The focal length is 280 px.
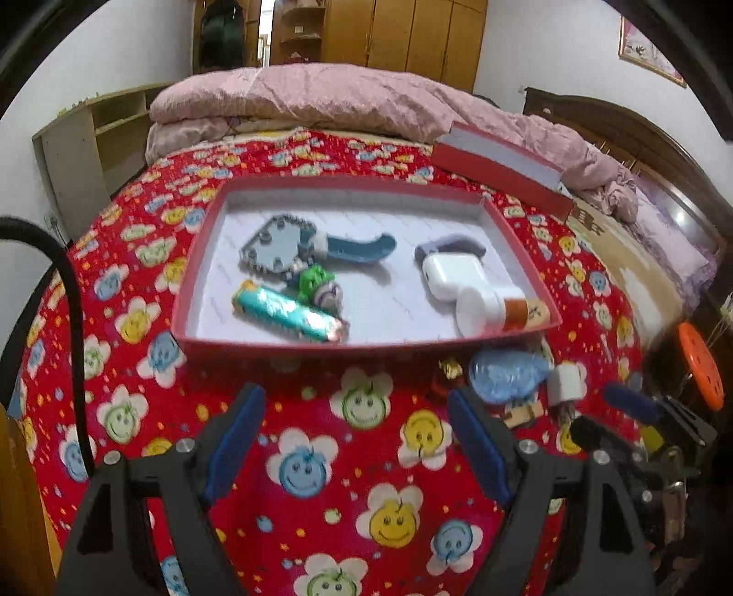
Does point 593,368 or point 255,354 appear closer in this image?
point 255,354

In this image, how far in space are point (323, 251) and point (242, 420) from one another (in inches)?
5.79

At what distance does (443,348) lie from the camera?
0.559 ft

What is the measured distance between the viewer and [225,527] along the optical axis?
0.356 feet

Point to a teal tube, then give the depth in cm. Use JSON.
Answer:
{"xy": [289, 312], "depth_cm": 17.8}

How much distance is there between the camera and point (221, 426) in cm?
8.1

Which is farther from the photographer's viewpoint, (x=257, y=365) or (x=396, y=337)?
(x=396, y=337)

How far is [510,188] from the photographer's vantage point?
0.403 meters

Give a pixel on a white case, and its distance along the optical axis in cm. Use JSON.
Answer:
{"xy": [451, 275], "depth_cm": 20.7}

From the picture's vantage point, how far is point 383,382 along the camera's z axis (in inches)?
6.84

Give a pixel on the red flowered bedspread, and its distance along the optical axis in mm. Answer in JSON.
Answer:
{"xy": [321, 459], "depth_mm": 142}

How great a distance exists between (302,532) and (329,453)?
5.0cm

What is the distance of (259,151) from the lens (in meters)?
0.415

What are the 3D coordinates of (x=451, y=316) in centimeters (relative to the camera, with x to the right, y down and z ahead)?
(7.6, 0.3, 21.1)

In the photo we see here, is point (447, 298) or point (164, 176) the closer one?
point (447, 298)

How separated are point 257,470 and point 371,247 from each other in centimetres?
17.7

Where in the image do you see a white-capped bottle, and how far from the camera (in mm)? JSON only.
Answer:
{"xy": [500, 312], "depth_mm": 173}

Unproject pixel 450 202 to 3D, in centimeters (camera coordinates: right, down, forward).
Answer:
(10.6, -12.4, 28.4)

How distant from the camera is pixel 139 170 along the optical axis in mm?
1390

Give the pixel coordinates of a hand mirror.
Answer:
(280, 245)

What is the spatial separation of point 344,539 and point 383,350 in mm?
112

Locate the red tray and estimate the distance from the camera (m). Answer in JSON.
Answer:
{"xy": [220, 202], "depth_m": 0.222}

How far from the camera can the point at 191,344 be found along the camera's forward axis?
0.137 meters
